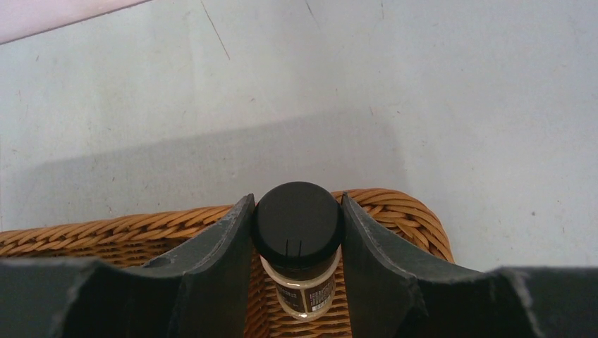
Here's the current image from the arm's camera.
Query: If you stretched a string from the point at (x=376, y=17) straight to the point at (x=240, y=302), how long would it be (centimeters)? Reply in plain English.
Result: Straight-line distance, the point at (x=376, y=17) to the point at (x=240, y=302): 22.1 centimeters.
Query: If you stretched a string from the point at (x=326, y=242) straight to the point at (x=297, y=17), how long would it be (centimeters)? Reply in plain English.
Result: Straight-line distance, the point at (x=326, y=242) to the point at (x=297, y=17): 20.1 centimeters.
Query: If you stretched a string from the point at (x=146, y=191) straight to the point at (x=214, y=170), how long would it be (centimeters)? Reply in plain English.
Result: Straight-line distance, the point at (x=146, y=191) to the point at (x=214, y=170): 6.8 centimeters.
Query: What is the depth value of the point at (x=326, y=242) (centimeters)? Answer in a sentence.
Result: Along the camera's viewing axis, the point at (x=326, y=242) is 11.2 centimeters out.
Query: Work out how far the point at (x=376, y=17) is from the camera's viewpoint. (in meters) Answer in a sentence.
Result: The z-distance from the camera to the point at (x=376, y=17) is 0.232 meters.
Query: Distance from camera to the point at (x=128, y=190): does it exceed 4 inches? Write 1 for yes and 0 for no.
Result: 1
